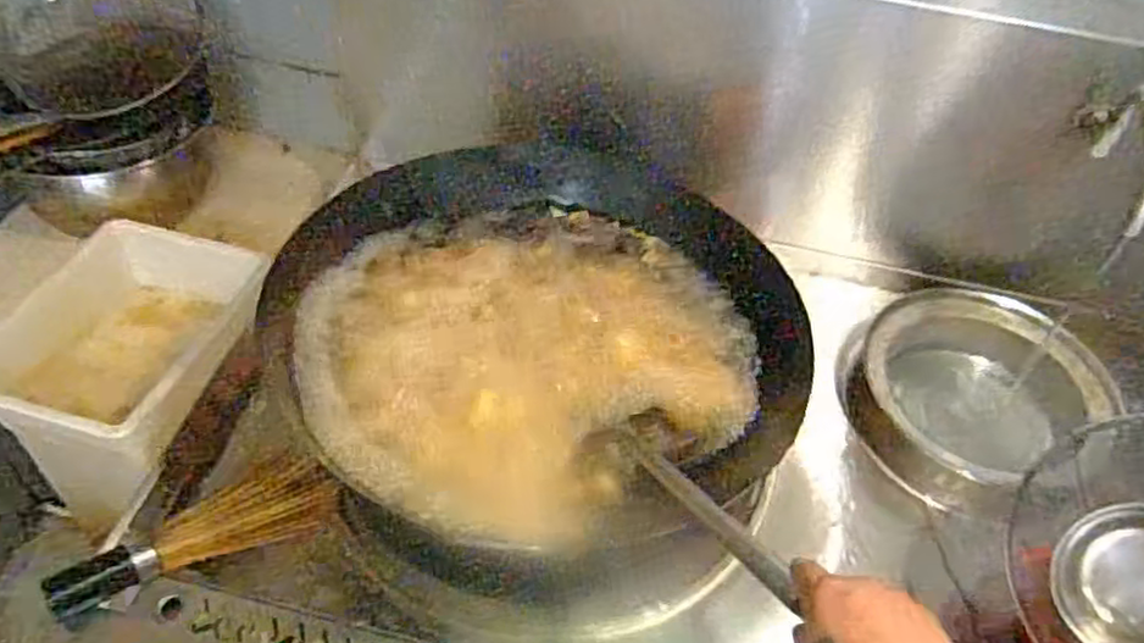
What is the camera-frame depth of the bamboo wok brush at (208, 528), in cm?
82.0
